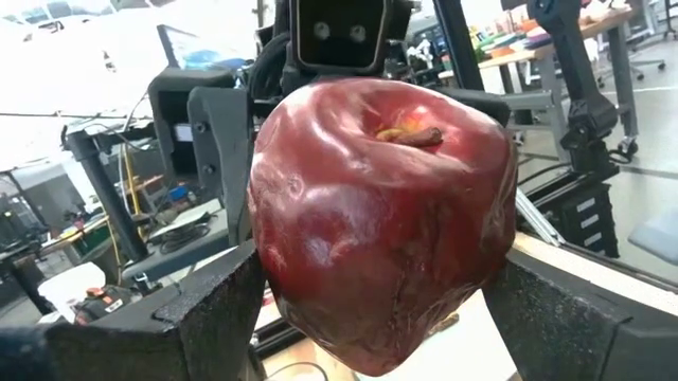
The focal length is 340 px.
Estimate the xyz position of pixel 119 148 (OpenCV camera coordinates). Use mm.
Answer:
(-702, -142, 1071)

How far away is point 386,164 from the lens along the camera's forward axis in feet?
0.241

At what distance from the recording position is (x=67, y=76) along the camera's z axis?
350.2cm

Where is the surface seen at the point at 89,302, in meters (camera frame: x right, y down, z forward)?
(-1.722, 0.741, 2.314)

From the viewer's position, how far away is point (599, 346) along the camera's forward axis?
61 millimetres

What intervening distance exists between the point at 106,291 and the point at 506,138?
2.937 metres

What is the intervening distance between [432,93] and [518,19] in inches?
128.25

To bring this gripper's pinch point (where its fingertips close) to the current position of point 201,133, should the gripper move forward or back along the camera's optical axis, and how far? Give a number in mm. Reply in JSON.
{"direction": "forward", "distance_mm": 57}

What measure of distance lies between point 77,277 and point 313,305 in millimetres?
3662

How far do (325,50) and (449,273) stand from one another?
0.460 feet

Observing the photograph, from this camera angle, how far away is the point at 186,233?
105.2cm

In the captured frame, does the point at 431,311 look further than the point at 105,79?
No

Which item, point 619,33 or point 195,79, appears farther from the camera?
point 619,33

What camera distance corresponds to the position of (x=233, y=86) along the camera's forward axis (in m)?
0.173

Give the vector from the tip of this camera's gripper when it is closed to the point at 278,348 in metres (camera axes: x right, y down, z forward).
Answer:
(-0.126, 0.263, 0.512)

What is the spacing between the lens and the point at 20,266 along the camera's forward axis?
3.464 m

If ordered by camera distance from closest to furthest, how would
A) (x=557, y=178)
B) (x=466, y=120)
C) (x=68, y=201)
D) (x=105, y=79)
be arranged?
(x=466, y=120), (x=557, y=178), (x=105, y=79), (x=68, y=201)

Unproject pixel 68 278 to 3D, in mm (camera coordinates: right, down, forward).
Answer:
(-2317, 722, 2871)

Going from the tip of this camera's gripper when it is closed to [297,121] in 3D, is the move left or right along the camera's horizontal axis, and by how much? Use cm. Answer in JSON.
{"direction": "left", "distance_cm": 2.1}

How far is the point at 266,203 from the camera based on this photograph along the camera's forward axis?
0.085 metres

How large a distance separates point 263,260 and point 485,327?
1.595ft

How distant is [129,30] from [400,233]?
4454mm

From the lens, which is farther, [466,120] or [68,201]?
[68,201]

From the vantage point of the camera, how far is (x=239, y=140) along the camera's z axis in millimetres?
151

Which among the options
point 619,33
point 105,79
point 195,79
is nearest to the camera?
point 195,79

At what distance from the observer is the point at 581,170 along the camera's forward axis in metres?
0.744

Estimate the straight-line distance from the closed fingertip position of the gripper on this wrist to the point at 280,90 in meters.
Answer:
0.127
